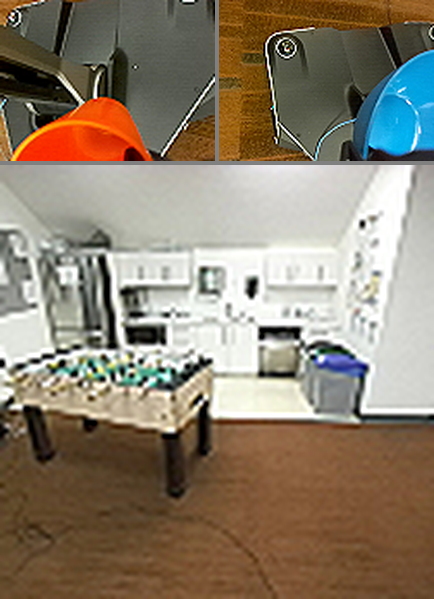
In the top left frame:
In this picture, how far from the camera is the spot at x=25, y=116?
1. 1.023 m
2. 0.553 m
2
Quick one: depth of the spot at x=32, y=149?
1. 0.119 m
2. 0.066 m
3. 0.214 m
1
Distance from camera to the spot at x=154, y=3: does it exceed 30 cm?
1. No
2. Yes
2
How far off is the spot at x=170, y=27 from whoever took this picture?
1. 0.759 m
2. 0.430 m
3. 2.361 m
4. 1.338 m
2
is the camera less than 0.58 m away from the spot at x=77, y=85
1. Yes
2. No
1
